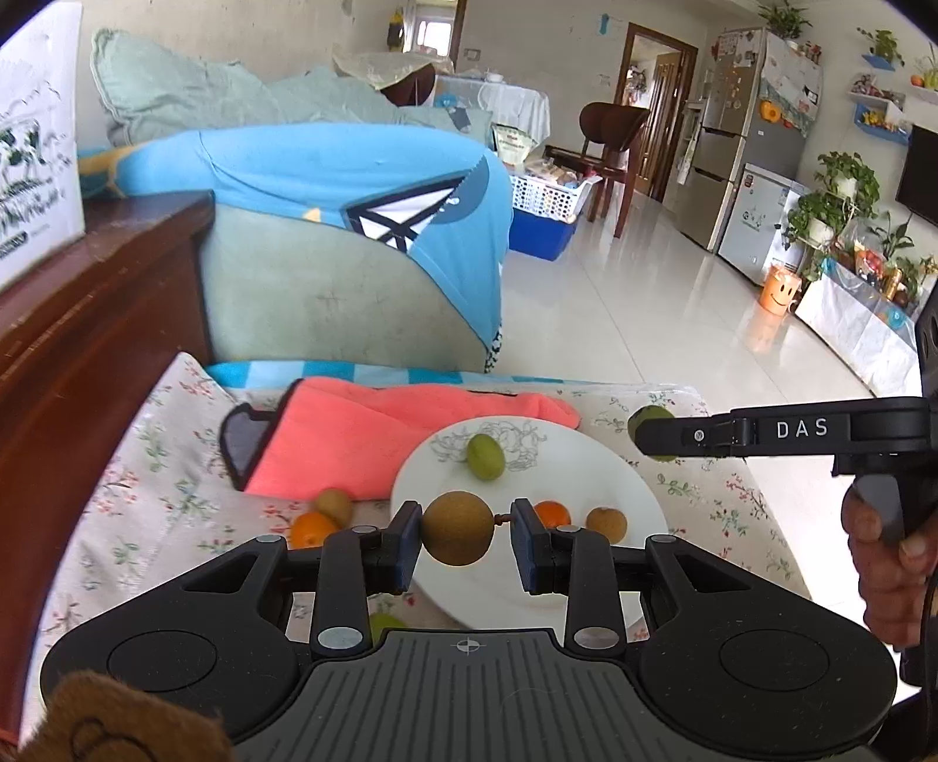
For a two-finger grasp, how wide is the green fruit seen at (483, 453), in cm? Around 2.8 cm.
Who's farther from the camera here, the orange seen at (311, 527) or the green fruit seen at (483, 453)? The green fruit.
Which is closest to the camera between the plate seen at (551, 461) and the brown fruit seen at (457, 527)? The brown fruit.
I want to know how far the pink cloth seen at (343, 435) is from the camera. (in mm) Around 319 mm.
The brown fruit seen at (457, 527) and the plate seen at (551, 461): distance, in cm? Around 23.4 cm.
